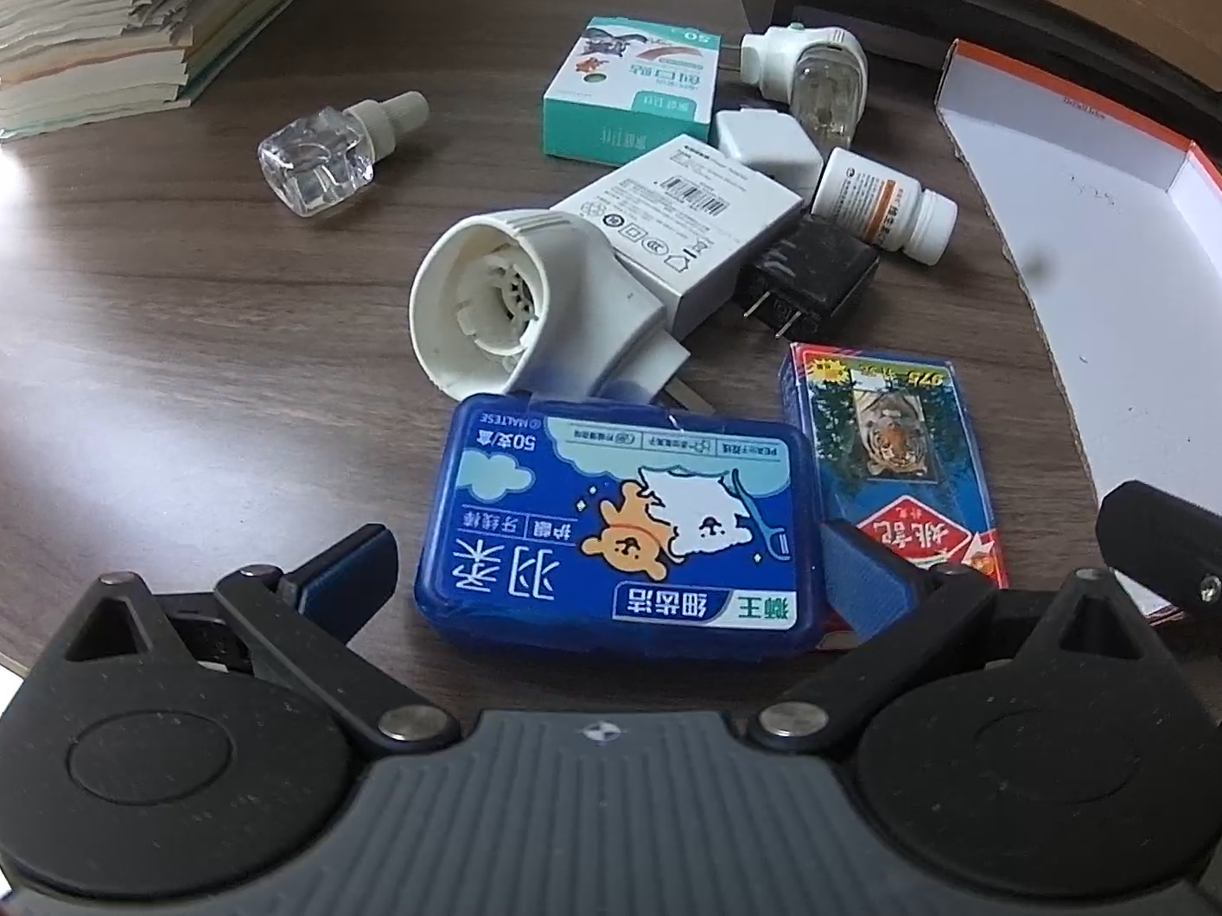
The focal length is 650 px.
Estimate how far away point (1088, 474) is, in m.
0.190
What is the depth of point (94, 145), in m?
0.282
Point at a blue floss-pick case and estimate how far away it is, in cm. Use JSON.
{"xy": [617, 526], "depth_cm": 12.9}
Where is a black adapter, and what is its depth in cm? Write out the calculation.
Location: (806, 284)
Opposite edges: (767, 249), (843, 309)
Size in the image = √((843 - 767)² + (309 - 249)²) = 97 px
Physical size ≈ 3.3 cm
Distance = focal length × physical size / size in the image = 650 × 3.3 / 97 = 22.1 cm
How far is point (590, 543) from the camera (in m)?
0.126
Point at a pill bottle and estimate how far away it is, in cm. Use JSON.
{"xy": [881, 201], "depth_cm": 22.9}
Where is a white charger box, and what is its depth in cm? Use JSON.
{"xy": [687, 226], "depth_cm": 21.0}
